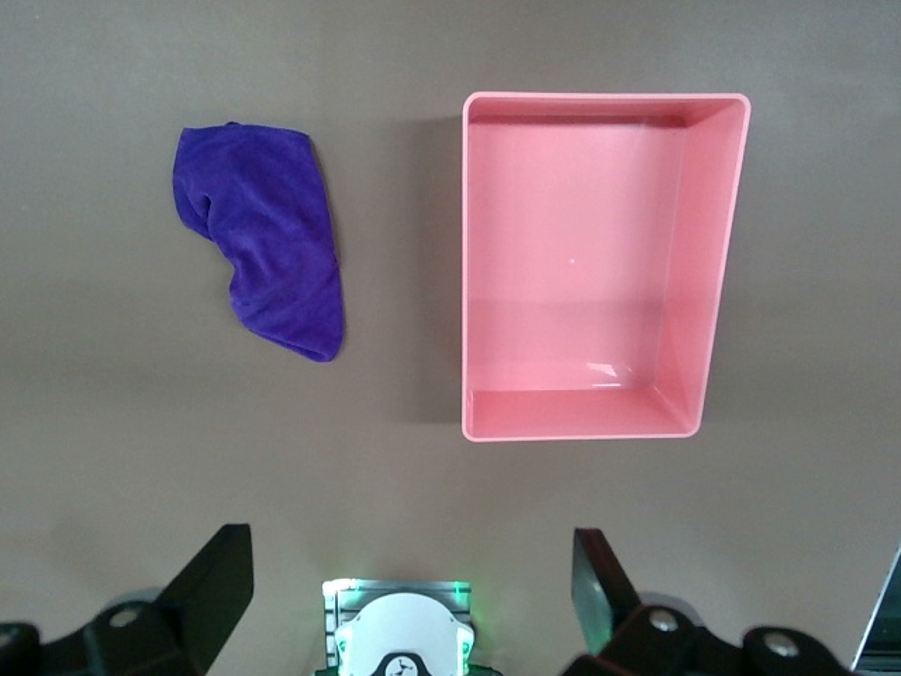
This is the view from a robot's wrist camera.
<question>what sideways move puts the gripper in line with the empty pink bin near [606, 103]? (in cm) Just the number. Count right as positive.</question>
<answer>+14.7</answer>
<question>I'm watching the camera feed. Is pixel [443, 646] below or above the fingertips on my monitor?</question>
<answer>below</answer>
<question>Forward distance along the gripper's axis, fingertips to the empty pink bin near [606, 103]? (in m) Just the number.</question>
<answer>0.336</answer>
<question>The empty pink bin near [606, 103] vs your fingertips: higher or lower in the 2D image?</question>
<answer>higher</answer>
